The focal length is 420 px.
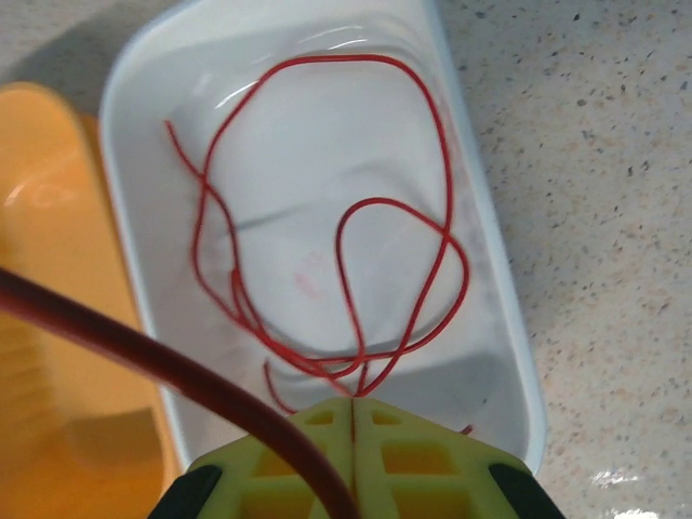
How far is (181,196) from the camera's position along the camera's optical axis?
9.17 inches

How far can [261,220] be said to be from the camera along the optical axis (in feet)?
0.809

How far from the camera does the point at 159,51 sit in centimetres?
20.1

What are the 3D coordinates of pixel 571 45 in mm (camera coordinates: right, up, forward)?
(106, 103, 198)

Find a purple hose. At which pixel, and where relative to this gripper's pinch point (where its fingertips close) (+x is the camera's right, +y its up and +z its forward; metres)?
(163, 362), offset (-0.022, 0.024, -0.046)

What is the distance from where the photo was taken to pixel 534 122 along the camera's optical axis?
204mm

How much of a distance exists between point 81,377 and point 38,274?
0.080 metres

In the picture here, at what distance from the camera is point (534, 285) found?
208 mm

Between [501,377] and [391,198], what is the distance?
0.351 ft

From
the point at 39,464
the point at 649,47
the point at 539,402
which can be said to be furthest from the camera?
the point at 39,464

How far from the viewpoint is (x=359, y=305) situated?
0.762 feet

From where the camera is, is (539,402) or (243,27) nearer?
(539,402)

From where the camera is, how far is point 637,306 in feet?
0.642

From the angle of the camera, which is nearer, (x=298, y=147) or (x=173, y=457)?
(x=173, y=457)

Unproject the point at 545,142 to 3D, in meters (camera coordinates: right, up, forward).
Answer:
(0.096, 0.059, 0.203)

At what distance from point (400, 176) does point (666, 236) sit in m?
0.126

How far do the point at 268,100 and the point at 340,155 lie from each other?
54 millimetres

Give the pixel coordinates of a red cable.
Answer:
(336,254)

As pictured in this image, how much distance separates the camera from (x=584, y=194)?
0.655ft
